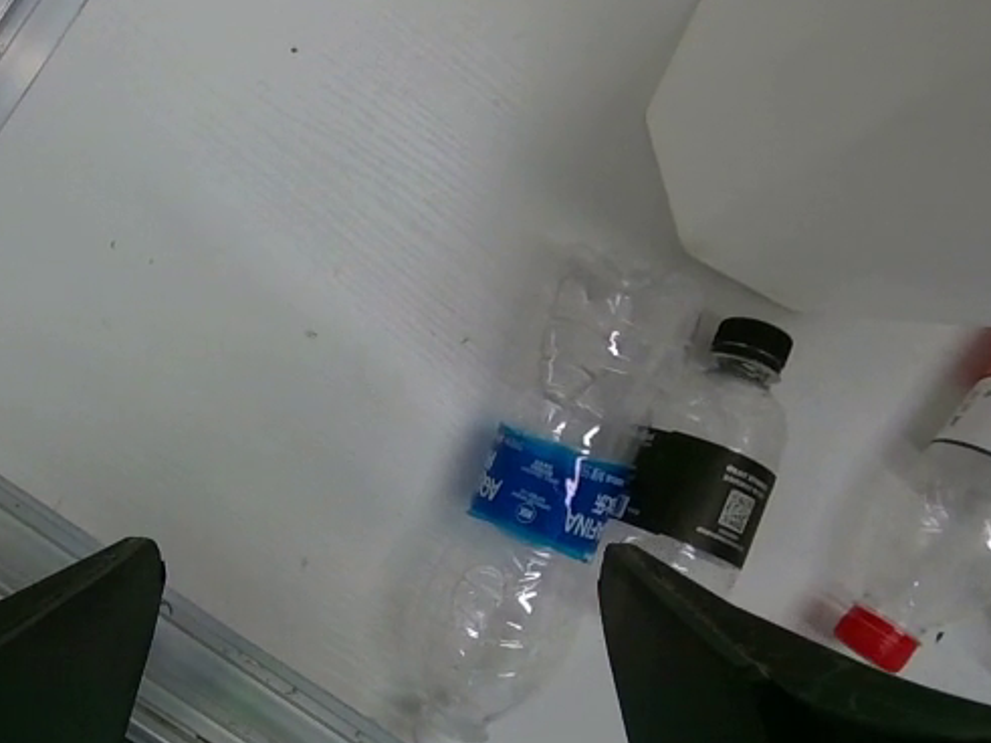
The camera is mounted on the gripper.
Q1. For the black label, is its width over 2.7 cm?
A1. yes

Q2. please estimate depth for the white QR code
(in cm) Leave out the unit.
A2. 31.9

Q3. What is the distance between the bottle at (713, 447) and the black label at (699, 493), measured point to point? (in cm) Leave out the unit.
A3. 2.0

